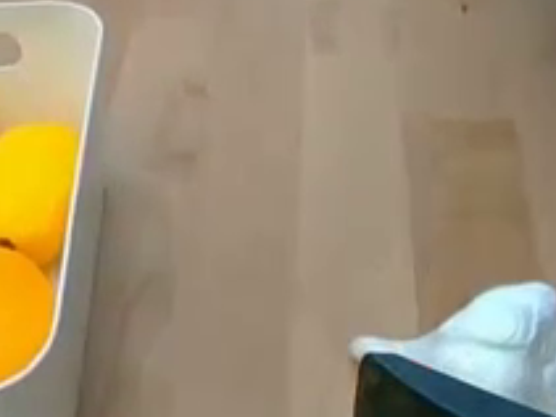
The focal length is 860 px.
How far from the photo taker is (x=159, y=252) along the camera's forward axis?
1.199ft

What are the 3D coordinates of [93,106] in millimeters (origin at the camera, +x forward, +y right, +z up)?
(316, -69, 38)

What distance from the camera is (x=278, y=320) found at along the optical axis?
343 mm

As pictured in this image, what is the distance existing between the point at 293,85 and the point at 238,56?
38 millimetres

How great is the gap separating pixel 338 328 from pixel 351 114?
0.129m

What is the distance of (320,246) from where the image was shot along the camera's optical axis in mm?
372

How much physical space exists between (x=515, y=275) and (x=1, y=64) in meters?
0.230

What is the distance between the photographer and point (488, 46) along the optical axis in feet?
1.553

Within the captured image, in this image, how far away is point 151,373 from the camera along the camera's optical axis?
12.69 inches

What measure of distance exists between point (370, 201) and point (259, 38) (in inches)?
5.21

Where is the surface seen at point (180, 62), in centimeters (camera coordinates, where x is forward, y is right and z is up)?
(46.0, -5.3, 7.8)

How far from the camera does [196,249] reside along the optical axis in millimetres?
368

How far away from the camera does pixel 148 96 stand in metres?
0.440

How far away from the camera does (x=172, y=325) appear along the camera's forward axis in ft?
1.110

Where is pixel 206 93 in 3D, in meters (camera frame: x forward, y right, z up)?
(0.443, -0.038, 0.058)

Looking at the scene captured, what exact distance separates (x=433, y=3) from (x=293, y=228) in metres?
0.183

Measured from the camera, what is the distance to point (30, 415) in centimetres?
24.2
